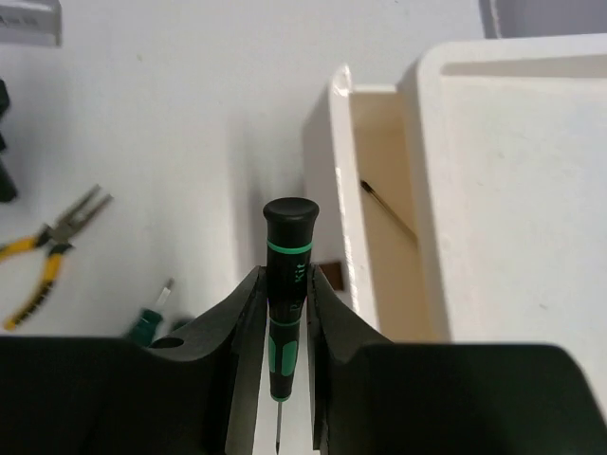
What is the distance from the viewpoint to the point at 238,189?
1.443 feet

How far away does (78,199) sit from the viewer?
396 mm

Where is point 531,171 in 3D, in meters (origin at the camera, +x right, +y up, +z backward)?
(0.153, 0.042, -0.246)

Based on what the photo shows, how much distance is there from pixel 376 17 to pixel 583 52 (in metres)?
0.34

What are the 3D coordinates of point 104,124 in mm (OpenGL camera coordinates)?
(-222, 121, -411)

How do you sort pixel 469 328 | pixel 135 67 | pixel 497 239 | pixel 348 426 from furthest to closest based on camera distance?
pixel 135 67
pixel 497 239
pixel 469 328
pixel 348 426

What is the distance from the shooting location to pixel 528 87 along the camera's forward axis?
0.831 feet

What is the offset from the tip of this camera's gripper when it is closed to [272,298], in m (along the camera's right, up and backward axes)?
(-0.005, -0.008, 0.010)

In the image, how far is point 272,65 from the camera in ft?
1.53

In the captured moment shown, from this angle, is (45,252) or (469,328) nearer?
(469,328)

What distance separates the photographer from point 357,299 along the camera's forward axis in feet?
0.73

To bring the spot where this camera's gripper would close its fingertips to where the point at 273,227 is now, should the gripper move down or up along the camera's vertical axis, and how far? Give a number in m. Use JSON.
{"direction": "up", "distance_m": 0.018}

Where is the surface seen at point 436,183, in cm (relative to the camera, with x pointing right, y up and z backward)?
(7.8, 2.9, -21.8)

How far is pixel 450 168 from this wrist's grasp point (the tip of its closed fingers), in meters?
0.13

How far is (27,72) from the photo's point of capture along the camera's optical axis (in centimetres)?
39.8

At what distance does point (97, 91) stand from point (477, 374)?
48.6 cm

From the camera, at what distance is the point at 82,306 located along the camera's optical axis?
1.264 feet

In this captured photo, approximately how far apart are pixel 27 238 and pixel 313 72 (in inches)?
14.91

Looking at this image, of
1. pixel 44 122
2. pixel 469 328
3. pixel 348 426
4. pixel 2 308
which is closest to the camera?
pixel 348 426

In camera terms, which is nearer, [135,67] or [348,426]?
[348,426]

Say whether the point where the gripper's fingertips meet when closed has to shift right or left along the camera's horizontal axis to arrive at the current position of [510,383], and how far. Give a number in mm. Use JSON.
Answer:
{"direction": "right", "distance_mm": 24}

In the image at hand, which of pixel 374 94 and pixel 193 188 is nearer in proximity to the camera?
pixel 374 94

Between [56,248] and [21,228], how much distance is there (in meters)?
0.04

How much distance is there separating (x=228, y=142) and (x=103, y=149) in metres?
0.14

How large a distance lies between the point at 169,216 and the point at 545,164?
35.9cm

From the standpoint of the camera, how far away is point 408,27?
1.715ft

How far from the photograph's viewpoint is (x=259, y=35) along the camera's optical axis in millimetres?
468
